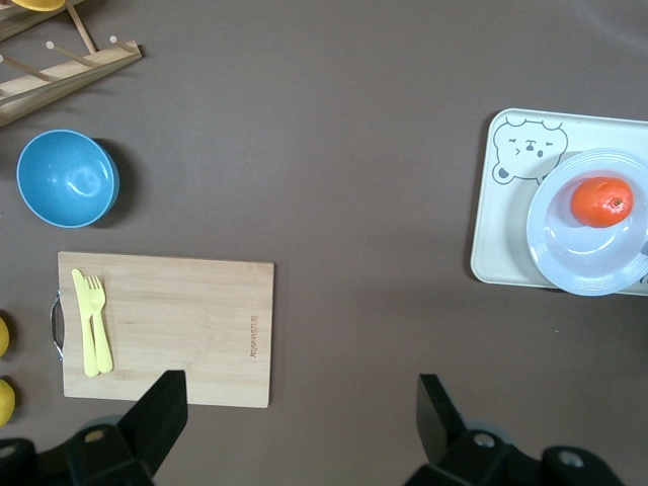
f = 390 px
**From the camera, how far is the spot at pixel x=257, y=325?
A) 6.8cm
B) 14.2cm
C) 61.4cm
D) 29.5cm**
C) 61.4cm

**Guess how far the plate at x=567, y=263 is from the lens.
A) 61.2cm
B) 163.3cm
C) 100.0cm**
A) 61.2cm

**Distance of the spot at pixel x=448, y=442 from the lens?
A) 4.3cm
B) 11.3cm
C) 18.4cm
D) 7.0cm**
B) 11.3cm

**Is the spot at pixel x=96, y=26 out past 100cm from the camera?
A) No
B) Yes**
A) No

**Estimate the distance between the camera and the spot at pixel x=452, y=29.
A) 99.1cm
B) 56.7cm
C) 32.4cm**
B) 56.7cm

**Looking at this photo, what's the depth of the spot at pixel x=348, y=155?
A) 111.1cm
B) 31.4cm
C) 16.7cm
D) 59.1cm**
D) 59.1cm

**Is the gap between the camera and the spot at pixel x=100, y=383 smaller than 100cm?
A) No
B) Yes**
B) Yes

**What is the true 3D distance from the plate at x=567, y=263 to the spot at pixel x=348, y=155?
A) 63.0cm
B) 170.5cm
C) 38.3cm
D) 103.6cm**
C) 38.3cm

